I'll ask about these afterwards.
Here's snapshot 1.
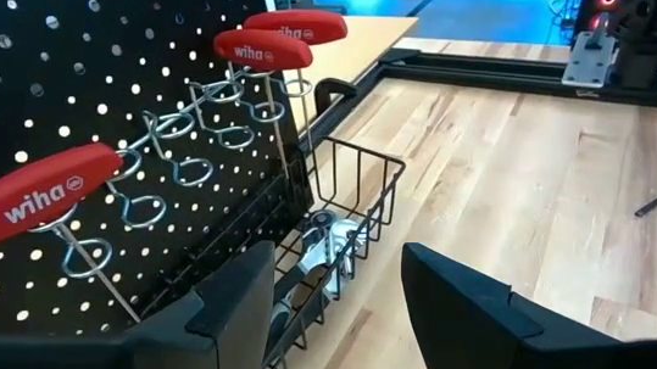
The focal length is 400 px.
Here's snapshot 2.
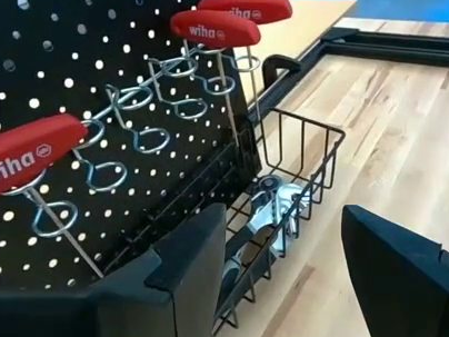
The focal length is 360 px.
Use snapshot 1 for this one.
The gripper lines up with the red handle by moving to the left.
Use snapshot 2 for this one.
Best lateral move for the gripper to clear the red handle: right.
